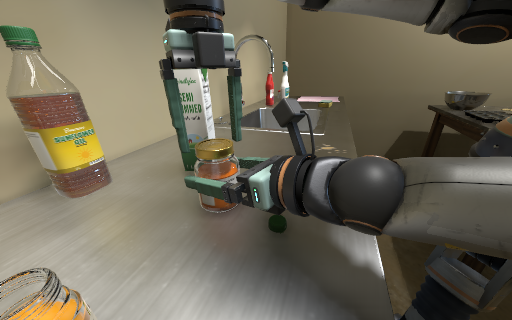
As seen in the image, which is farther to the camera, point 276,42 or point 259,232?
point 276,42

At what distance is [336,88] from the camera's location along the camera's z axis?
2.08 m

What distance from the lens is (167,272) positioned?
223mm

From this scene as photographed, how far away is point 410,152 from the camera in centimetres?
206.8

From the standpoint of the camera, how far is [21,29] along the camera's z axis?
282 mm

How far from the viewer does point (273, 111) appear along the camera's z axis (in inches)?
8.25

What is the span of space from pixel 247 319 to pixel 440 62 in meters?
2.45

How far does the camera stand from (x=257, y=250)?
24.7cm

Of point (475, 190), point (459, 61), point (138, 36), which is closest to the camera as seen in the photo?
point (475, 190)

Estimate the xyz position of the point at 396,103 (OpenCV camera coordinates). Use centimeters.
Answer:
(139.8, -56.2, 194.4)

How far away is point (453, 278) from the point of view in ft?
1.42

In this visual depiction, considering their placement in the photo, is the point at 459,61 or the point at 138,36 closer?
the point at 138,36

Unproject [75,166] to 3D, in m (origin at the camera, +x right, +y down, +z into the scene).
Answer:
(-0.319, 0.011, 0.345)

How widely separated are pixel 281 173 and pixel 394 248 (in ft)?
5.11

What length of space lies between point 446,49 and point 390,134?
2.657 feet

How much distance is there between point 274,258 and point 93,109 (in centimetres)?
54.0

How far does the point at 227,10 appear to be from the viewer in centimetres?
96.9

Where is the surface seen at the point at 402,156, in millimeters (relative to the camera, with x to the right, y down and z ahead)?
(1582, -38, 2110)

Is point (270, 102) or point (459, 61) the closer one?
point (270, 102)

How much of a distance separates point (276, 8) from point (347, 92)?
105.5 cm

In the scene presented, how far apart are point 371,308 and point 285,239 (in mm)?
110

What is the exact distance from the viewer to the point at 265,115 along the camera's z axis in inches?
48.65

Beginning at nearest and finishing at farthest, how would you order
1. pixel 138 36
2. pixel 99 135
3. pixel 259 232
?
pixel 259 232 → pixel 99 135 → pixel 138 36
